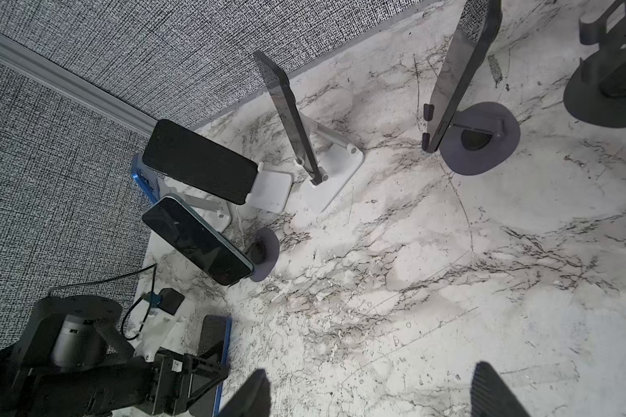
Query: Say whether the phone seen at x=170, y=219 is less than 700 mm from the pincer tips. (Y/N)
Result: Y
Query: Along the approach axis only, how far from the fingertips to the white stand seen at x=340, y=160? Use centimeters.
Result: 35.1 cm
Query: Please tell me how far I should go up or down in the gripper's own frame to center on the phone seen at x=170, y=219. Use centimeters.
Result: down: 6.3 cm
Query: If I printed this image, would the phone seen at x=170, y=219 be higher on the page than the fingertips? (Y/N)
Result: Y
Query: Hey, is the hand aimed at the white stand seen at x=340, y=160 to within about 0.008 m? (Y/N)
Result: N
